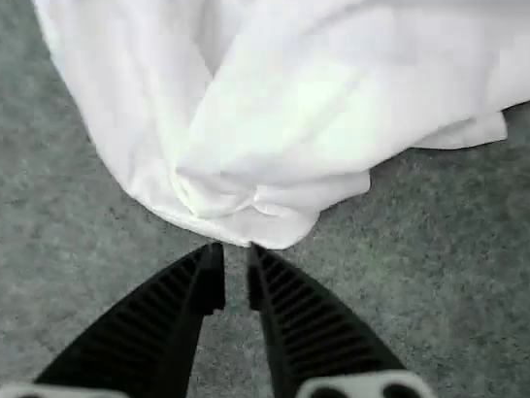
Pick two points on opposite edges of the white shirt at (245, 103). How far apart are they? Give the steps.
Physical size ≈ 19.1 cm
Edge pixels: (76, 103), (520, 103)
Size in the image = 520 − 76 = 444 px
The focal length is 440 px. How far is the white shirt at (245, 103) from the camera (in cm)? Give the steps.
Distance = focal length × physical size ÷ size in the image = 440 × 19.1 ÷ 444 = 18.9 cm
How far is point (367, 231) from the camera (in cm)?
21.7
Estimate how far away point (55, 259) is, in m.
0.230
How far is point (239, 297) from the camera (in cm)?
23.2
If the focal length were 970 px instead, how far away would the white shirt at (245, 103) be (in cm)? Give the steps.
Distance = focal length × physical size ÷ size in the image = 970 × 19.1 ÷ 444 = 41.7 cm
